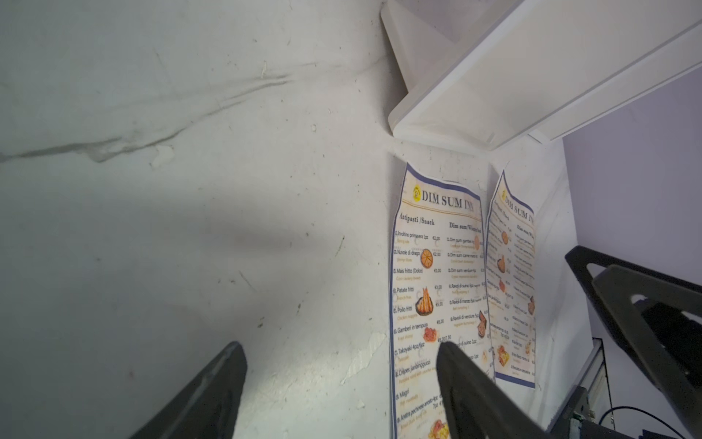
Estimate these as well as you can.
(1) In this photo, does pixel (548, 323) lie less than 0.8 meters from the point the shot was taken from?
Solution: yes
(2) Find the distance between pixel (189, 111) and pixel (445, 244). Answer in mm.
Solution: about 200 millimeters
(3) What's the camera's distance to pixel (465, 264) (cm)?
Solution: about 22.8 centimeters
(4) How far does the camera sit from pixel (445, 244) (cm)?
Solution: about 21.5 centimeters
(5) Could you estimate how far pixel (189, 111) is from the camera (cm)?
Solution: about 10.7 centimeters
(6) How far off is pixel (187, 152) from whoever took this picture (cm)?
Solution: about 10.5 centimeters
